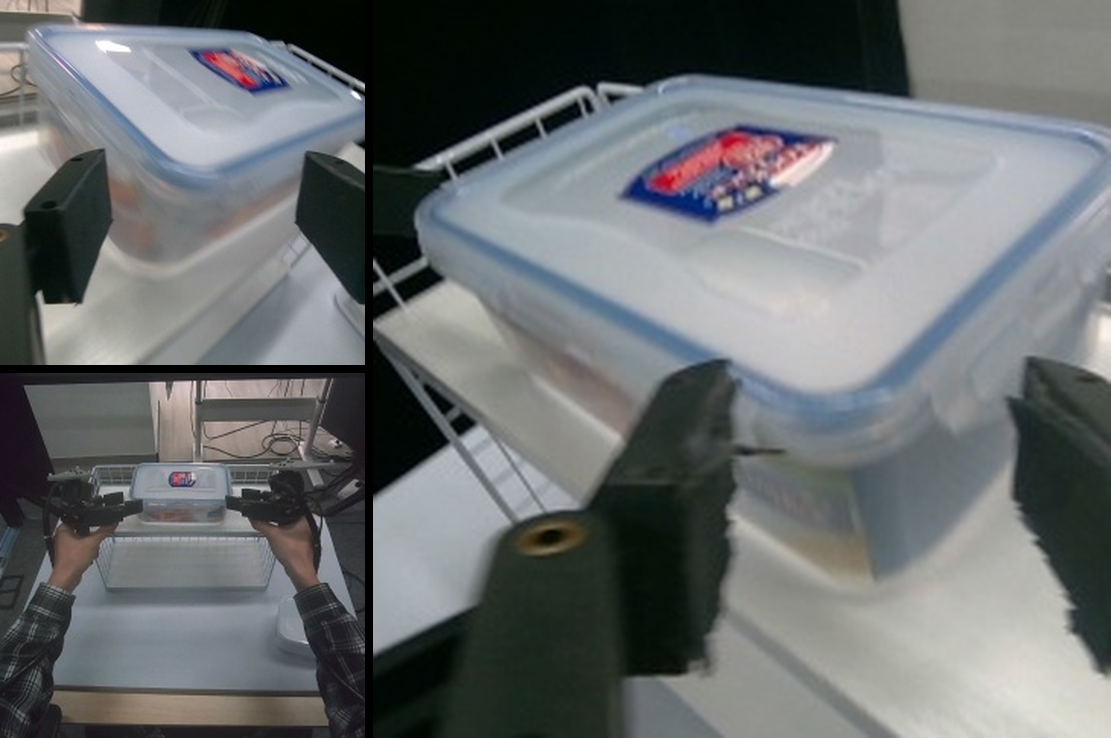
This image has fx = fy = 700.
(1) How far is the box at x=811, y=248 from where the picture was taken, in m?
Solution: 0.161
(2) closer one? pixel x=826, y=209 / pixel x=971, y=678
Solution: pixel x=971, y=678
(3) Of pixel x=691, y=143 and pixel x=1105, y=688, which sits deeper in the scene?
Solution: pixel x=691, y=143
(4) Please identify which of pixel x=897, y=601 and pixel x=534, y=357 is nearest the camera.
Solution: pixel x=897, y=601
